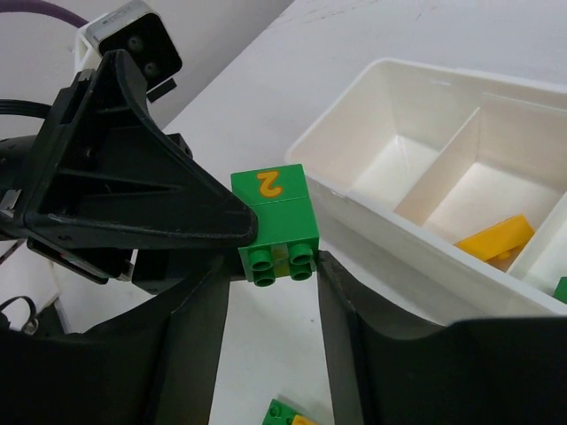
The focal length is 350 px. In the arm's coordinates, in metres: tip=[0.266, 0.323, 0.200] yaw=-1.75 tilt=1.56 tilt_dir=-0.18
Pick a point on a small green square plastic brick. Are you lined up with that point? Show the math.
Small green square plastic brick: at (280, 413)
Where the gripper would land, going straight down: (272, 260)
Offset right in the image ~ -0.075 m (measured in the arm's xy plane; from this camera angle, the point appears right of the landing spot)
Offset up in the image ~ -0.028 m
Image right, in the arm's axes = (cos(yaw), sin(yaw)) = (cos(-1.75), sin(-1.75)) = (-0.178, -0.984)
Image up, in the arm's axes = (-sin(yaw), cos(yaw)) = (0.984, -0.178)
Move = offset right * image right + offset up * image up = -0.075 * (-0.178, -0.984) + (-0.028) * (0.984, -0.178) = (-0.014, 0.079) m
New position = tip + move = (0.266, 0.323) + (-0.014, 0.079) = (0.252, 0.402) m
Length of the move = sqrt((-0.014)**2 + 0.079**2) = 0.080 m
Lined up (within 0.02 m)? 0.080 >= 0.02, so no
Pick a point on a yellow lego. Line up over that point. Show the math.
Yellow lego: at (494, 243)
Where the gripper would land, going straight down: (272, 260)
Offset right in the image ~ 0.110 m
Offset up in the image ~ 0.061 m
Image right, in the arm's axes = (cos(yaw), sin(yaw)) = (cos(-1.75), sin(-1.75)) = (-0.178, -0.984)
Image up, in the arm's axes = (-sin(yaw), cos(yaw)) = (0.984, -0.178)
Move = offset right * image right + offset up * image up = 0.110 * (-0.178, -0.984) + 0.061 * (0.984, -0.178) = (0.040, -0.119) m
New position = tip + move = (0.266, 0.323) + (0.040, -0.119) = (0.306, 0.204) m
Length of the move = sqrt(0.040**2 + (-0.119)**2) = 0.126 m
Lined up already (within 0.02 m)? 0.126 >= 0.02, so no
